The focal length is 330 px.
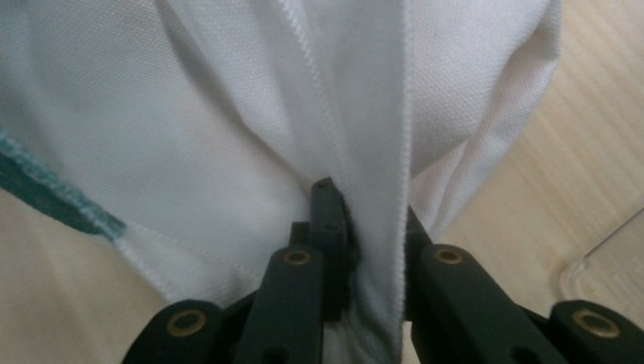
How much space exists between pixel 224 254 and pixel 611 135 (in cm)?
15.8

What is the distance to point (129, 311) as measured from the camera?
0.303 feet

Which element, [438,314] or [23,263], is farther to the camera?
[23,263]

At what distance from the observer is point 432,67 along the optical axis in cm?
8.1

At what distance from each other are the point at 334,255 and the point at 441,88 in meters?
0.048

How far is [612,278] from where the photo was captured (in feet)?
0.402

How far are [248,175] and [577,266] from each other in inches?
4.91

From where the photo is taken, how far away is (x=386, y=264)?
7.6 cm

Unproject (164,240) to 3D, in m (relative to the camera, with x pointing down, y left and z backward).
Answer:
(0.017, 0.046, -0.097)

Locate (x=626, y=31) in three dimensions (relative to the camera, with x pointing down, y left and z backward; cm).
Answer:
(-6.7, -13.5, -14.6)

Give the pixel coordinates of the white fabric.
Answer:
(189, 114)

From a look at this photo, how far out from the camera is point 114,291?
0.300ft

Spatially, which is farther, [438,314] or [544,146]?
[544,146]

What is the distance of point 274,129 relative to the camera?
10.0 cm

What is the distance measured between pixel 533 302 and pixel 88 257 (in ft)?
0.475

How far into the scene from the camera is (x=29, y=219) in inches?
3.53

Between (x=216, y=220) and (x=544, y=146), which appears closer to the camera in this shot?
(x=216, y=220)

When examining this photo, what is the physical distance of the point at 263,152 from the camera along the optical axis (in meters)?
0.108
